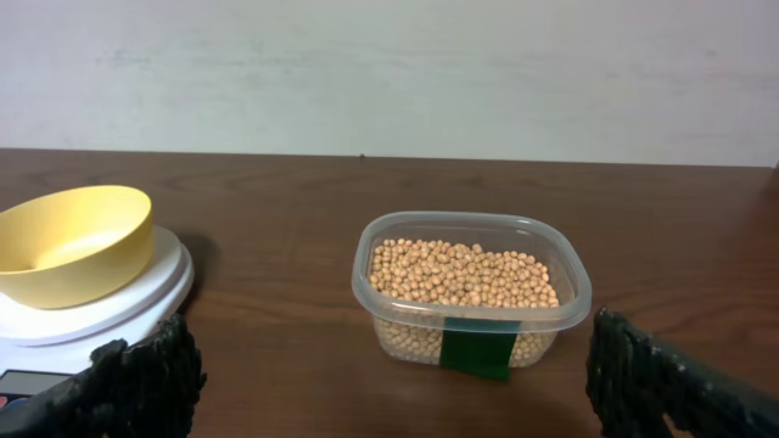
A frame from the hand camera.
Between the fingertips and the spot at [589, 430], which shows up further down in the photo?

the spot at [589, 430]

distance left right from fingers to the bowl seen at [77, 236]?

267mm to the left

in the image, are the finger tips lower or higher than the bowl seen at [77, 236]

lower

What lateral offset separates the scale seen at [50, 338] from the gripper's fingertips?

235mm to the left

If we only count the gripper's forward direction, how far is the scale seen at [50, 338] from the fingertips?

140mm

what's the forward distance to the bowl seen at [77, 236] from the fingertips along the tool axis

225mm

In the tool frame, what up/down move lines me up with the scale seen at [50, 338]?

120mm down

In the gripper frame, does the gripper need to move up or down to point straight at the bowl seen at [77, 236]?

down

